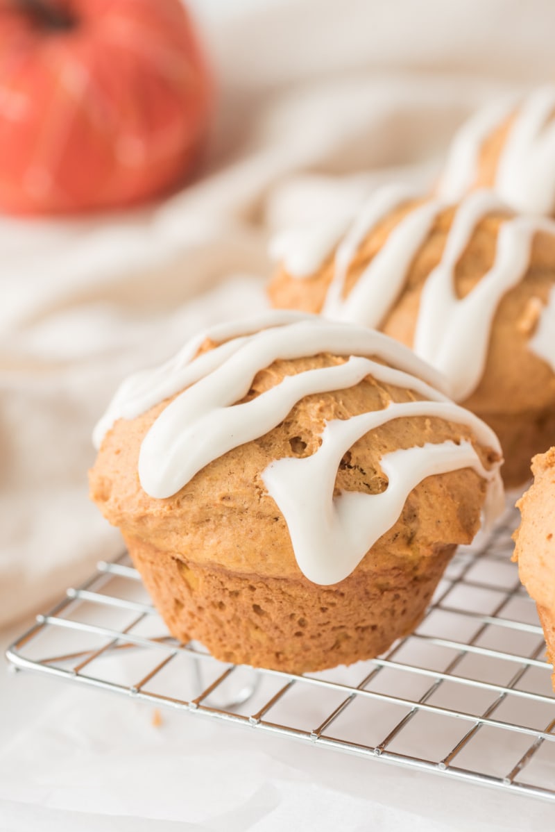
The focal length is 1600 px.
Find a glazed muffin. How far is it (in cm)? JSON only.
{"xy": [293, 489], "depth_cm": 28.9}
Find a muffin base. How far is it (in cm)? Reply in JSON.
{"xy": [291, 608], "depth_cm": 30.5}
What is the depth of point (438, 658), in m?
0.340
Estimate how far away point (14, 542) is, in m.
0.386
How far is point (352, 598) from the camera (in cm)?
30.5
